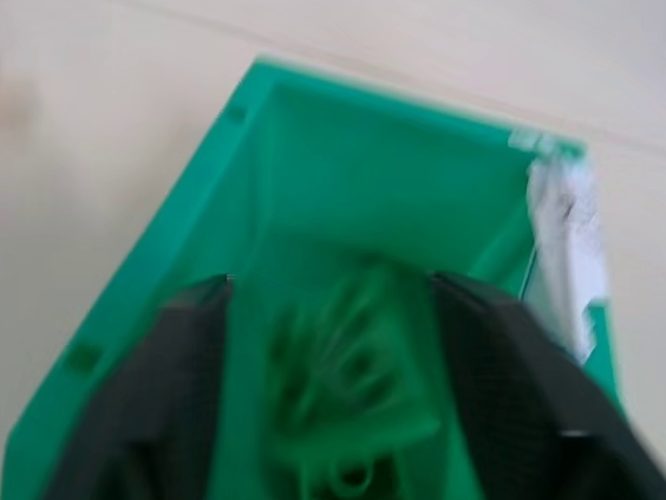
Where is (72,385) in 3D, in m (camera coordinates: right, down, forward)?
(-0.054, 0.028, 0.093)

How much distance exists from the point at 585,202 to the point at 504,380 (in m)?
0.109

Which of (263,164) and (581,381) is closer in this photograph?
(581,381)

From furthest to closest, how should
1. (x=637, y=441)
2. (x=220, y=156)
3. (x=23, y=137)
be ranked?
(x=23, y=137)
(x=220, y=156)
(x=637, y=441)

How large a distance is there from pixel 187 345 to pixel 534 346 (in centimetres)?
5.0

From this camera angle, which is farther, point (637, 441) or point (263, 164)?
point (263, 164)

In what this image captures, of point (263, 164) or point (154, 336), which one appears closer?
point (154, 336)

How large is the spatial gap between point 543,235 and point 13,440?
5.86 inches

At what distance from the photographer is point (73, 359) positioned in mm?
97

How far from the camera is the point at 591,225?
15.1 cm

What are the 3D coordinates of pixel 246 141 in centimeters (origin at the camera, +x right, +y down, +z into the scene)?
(-2.8, -3.5, 15.0)

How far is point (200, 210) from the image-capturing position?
128 mm

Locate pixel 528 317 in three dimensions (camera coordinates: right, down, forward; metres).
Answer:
(0.031, 0.011, 0.074)

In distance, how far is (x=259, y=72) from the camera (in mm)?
162

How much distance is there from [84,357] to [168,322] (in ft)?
0.126

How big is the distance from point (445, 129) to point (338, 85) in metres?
0.040

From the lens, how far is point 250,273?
0.187 m

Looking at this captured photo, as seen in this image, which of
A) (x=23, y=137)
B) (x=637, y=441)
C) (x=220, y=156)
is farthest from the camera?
(x=23, y=137)

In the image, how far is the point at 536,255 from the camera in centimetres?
15.4

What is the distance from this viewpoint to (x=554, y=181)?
0.160 metres

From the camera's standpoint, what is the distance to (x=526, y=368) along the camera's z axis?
0.064 metres

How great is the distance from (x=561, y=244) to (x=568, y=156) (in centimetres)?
3.8

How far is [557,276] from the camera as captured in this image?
0.140 m
